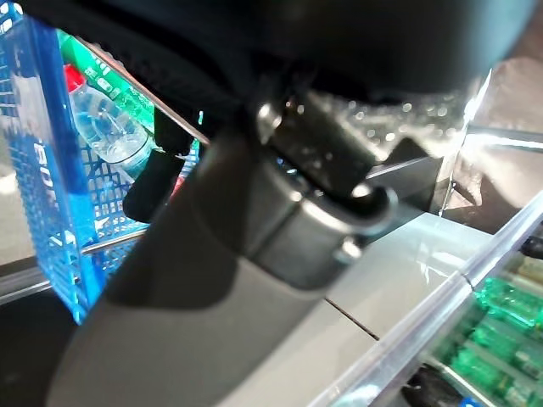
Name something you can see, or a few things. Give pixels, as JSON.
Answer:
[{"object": "red cap", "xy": [74, 78]}, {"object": "green bottle", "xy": [99, 69]}]

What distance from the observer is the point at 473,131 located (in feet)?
3.500

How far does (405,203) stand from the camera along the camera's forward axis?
97.9 centimetres
